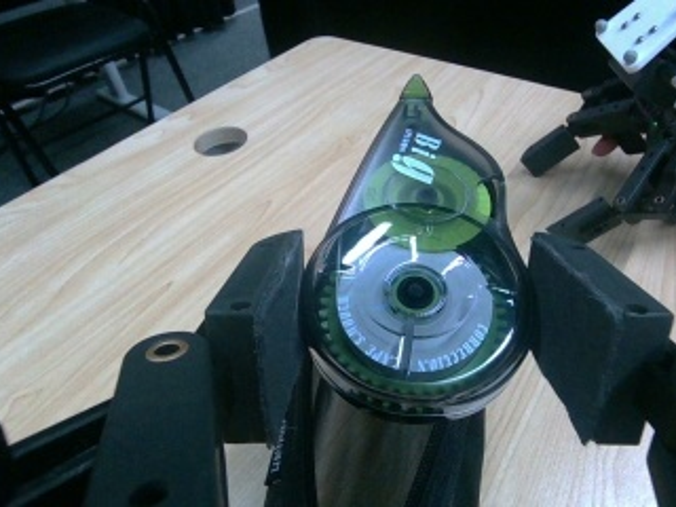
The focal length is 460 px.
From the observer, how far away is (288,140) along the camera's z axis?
42.7 centimetres

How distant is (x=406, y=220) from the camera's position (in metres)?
0.098

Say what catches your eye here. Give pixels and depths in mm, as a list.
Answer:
- correction tape dispenser (412, 286): 93 mm

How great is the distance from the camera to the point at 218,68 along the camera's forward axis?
2.054 meters

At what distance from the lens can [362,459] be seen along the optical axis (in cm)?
22.0

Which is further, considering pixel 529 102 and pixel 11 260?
pixel 529 102

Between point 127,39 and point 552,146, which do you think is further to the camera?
point 127,39

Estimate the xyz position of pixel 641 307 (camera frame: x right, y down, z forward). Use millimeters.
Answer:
(48, 9, 69)

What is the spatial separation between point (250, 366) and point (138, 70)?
2202 millimetres

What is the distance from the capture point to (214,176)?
1.307 ft

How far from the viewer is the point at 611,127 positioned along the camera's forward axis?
31.2 centimetres

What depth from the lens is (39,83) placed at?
108.0 cm

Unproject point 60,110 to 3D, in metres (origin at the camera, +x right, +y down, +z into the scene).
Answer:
(-1.068, -0.551, 1.849)

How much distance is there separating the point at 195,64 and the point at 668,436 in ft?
7.644

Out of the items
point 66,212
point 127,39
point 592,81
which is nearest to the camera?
point 66,212

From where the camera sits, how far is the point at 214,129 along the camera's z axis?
1.487ft

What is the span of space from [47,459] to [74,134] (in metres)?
1.945

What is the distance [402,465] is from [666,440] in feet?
0.549
